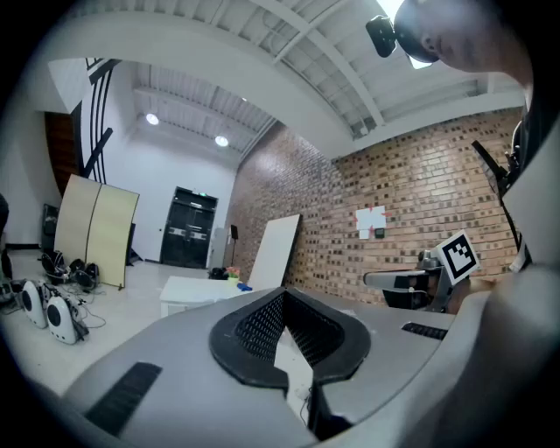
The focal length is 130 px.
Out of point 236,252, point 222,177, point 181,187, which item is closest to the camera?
point 236,252

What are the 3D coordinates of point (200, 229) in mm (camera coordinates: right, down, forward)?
(-3634, 300, 5279)

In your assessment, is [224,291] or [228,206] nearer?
[224,291]

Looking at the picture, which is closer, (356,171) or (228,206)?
(356,171)

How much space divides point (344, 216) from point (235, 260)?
336.8 cm

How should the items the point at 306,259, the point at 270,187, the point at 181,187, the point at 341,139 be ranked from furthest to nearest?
the point at 181,187 > the point at 270,187 > the point at 306,259 > the point at 341,139

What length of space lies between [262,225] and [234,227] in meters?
1.159

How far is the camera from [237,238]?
3.630 meters

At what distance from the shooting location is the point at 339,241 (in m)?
1.421

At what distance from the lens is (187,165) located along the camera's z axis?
4.934 metres

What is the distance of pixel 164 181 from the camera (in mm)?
4322

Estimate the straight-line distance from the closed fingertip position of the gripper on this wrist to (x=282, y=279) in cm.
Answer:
167.0

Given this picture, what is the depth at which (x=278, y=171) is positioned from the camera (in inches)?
114.28

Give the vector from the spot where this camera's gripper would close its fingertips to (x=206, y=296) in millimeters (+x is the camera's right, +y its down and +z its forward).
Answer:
(-615, 531, 778)

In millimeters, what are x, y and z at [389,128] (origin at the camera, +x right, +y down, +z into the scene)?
(1242, -1108, 1089)

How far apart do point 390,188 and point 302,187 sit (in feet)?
4.336

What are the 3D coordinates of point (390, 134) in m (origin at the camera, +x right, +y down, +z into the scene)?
(1.221, -1.010, 1.084)

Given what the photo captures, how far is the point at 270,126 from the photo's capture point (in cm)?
420.7

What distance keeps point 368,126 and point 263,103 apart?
133.1 centimetres

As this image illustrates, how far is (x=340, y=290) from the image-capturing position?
126.2cm

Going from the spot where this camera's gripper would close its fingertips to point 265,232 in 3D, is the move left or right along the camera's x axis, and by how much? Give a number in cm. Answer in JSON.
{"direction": "left", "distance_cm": 34.9}

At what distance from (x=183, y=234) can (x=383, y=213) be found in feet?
20.976

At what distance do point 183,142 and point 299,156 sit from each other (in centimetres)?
605.1

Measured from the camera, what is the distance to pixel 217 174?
583.6 cm

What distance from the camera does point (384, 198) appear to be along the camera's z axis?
1.109 m

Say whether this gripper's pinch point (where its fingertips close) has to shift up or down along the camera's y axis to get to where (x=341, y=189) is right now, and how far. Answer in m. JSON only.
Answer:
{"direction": "up", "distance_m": 0.469}

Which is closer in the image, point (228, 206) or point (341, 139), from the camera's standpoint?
point (341, 139)
